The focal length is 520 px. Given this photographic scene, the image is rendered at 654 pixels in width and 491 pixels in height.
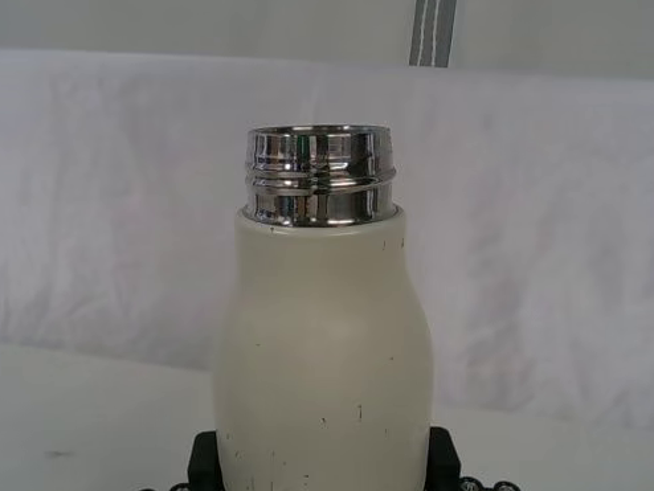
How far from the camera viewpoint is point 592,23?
27.15 inches

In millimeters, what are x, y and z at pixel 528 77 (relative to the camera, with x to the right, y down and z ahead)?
(185, -154, 497)

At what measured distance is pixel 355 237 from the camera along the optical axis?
0.130 m

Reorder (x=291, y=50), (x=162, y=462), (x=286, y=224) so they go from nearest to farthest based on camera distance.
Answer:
(x=286, y=224) < (x=162, y=462) < (x=291, y=50)

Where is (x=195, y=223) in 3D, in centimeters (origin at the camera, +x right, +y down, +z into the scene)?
(-14.0, -2.4, 55.0)

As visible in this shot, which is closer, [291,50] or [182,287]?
[182,287]

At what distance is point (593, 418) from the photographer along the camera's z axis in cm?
52.8

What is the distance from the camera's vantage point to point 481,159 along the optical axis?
0.506 m

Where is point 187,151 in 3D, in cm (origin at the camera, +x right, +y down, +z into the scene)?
(-14.4, -9.7, 53.8)

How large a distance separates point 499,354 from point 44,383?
1.450 ft

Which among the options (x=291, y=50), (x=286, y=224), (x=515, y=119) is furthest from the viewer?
(x=291, y=50)

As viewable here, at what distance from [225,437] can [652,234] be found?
0.488 meters

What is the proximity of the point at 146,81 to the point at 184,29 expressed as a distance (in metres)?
0.278

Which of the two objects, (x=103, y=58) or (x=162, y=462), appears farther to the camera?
(x=103, y=58)

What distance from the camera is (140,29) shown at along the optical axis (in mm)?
776

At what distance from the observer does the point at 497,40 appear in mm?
706

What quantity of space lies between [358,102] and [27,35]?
23.63 inches

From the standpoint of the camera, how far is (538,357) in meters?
0.528

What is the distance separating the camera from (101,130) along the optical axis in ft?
1.792

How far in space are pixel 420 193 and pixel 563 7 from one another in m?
0.370

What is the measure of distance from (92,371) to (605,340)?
50.4 cm

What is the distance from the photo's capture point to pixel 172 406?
0.438 m
